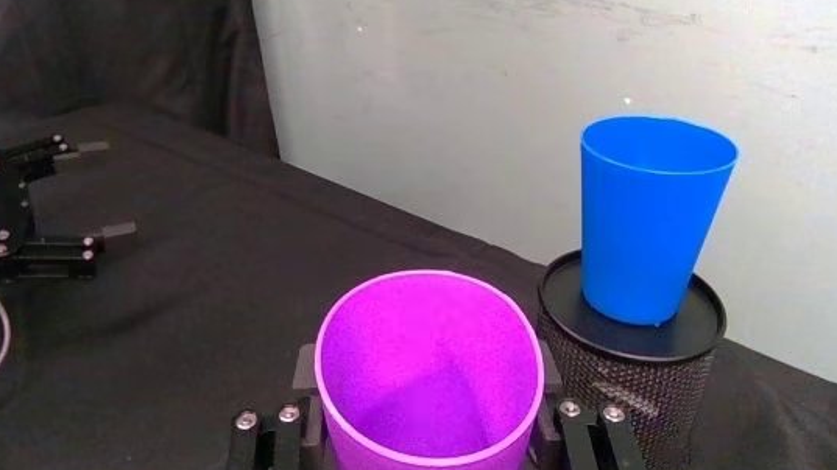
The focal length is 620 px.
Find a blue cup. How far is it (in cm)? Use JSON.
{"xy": [655, 175], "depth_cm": 24.0}
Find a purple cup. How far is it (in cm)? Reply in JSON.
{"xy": [427, 357], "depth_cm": 16.6}
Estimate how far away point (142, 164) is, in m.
0.673
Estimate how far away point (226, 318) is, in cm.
44.0
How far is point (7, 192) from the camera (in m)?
0.361
